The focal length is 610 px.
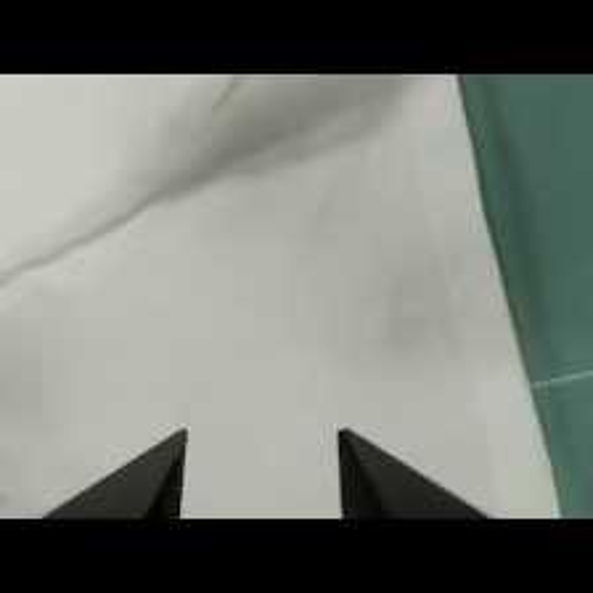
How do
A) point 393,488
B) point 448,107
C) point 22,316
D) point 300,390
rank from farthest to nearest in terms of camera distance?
point 22,316
point 300,390
point 448,107
point 393,488

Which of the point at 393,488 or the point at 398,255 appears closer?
the point at 393,488

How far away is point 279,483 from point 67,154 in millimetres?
232

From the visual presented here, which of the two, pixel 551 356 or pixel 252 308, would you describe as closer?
pixel 551 356

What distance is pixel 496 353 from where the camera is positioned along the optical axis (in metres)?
0.212

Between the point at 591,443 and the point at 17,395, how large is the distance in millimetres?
362

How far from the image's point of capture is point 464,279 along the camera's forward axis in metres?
0.214

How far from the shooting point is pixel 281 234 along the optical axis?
268mm

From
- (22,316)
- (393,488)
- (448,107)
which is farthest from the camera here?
(22,316)

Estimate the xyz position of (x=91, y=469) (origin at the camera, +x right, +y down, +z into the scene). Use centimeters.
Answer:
(-11.3, 9.5, 41.1)

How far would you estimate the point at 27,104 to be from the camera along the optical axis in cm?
37.8

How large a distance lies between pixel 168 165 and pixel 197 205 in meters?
0.029

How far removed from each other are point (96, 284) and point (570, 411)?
0.275 meters

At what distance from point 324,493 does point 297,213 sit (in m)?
0.131

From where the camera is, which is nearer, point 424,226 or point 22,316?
point 424,226

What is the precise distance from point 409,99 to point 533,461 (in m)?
0.134

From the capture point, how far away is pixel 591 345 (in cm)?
19.1

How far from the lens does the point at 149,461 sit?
16.4 cm

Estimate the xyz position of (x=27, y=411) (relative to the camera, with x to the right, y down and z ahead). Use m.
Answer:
(-0.161, 0.058, 0.427)

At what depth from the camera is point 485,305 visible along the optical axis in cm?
21.1

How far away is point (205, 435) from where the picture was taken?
1.108ft

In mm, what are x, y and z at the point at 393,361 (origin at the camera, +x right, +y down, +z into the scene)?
(54, 13, 243)

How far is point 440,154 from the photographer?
210 millimetres
